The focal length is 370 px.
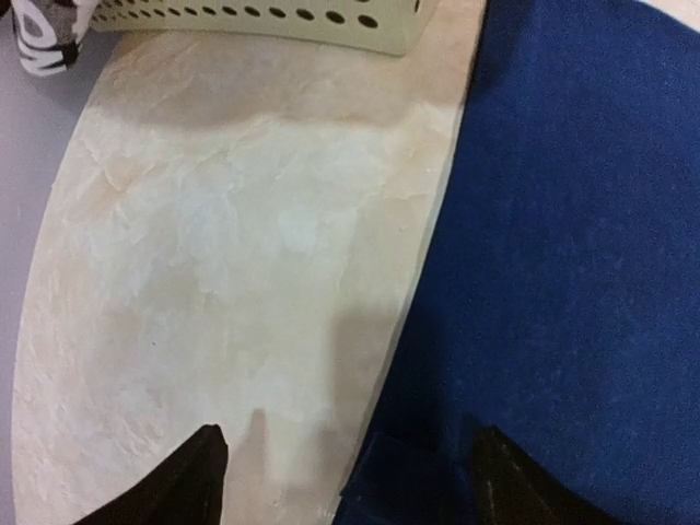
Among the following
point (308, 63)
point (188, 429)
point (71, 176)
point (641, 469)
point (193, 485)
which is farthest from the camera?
point (71, 176)

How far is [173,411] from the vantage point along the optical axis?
0.14m

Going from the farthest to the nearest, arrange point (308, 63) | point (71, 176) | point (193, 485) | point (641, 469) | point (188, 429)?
point (71, 176), point (308, 63), point (188, 429), point (641, 469), point (193, 485)

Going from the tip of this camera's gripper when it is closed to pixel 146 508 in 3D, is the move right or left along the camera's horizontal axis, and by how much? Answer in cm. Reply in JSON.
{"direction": "left", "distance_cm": 3.9}

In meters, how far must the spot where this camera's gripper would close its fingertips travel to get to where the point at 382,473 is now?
0.04

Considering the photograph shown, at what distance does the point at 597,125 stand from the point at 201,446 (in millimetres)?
175

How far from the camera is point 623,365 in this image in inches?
4.05

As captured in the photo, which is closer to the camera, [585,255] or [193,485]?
[193,485]

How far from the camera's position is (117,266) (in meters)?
0.16

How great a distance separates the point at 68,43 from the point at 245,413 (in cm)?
20.8

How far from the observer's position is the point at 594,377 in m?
0.10

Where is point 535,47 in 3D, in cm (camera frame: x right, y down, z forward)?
(8.4, -9.3, 13.3)

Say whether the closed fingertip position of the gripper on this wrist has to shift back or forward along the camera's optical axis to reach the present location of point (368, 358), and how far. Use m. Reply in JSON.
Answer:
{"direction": "forward", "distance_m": 0.035}

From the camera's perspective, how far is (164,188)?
0.16 metres

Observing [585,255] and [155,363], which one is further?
[155,363]

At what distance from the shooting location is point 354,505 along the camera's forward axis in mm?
116

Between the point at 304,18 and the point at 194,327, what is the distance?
14.2 centimetres

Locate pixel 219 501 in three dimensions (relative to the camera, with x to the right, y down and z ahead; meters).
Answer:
(-0.036, 0.069, 0.085)

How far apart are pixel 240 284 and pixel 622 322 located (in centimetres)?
14.6

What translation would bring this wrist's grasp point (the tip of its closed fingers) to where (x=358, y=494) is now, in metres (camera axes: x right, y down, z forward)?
(0.004, 0.034, 0.024)

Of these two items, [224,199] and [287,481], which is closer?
[287,481]

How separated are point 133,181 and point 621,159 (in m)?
0.23

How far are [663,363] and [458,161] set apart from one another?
4.35 inches

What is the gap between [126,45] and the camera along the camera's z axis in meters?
0.20

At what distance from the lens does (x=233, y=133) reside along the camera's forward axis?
160 mm

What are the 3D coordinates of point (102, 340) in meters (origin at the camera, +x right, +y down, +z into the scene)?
(-0.124, 0.042, 0.157)

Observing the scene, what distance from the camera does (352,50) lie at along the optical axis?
0.506ft
